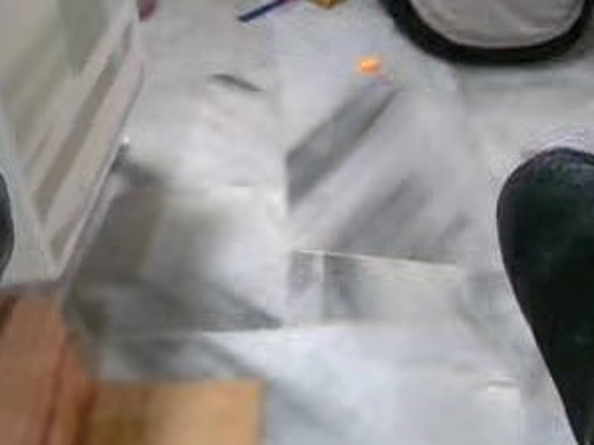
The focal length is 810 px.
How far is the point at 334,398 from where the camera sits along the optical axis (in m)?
1.009

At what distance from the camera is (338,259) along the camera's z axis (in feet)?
3.804

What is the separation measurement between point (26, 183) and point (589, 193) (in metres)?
0.672

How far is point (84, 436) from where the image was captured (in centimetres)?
97.0

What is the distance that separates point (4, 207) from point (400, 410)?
94.0cm

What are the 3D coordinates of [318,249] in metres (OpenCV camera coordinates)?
(0.029, 0.038, 1.175)

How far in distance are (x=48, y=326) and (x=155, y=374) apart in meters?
0.196

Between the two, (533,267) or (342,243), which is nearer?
(533,267)

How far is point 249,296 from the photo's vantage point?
111.8 centimetres

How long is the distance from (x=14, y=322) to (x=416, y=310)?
51.4 centimetres

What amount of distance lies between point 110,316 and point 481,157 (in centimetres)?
62.3

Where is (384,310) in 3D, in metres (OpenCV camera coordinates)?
(0.112, 0.115, 1.098)

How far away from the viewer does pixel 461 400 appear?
1.006 m

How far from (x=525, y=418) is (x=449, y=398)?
0.086 meters

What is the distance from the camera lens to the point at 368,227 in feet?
3.941

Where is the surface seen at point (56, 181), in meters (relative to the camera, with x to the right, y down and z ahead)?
(-0.241, -0.040, 0.796)

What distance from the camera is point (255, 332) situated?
1.078 meters

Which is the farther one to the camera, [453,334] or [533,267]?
[453,334]

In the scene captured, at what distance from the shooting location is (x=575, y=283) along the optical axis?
0.089 meters

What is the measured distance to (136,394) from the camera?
101.5 cm
